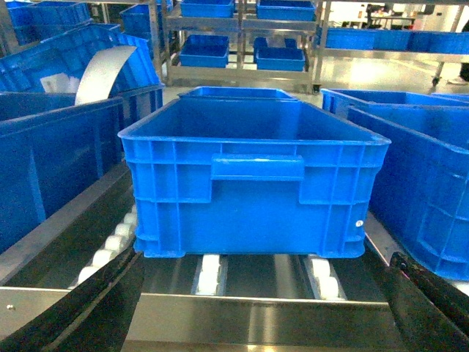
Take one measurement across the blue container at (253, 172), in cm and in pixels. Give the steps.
True size ≈ 29.9 cm
Opposite edges: (131, 172), (378, 172)
Size in pixels = 378 − 131 = 247 px
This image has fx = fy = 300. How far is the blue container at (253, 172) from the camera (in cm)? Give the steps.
Depth = focal length × true size ÷ size in pixels = 300 × 29.9 ÷ 247 = 36.3 cm
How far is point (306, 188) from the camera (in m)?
0.361
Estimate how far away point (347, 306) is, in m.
0.314
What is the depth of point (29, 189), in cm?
41.8
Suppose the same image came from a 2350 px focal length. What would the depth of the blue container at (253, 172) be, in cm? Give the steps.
Depth = focal length × true size ÷ size in pixels = 2350 × 29.9 ÷ 247 = 284.5 cm
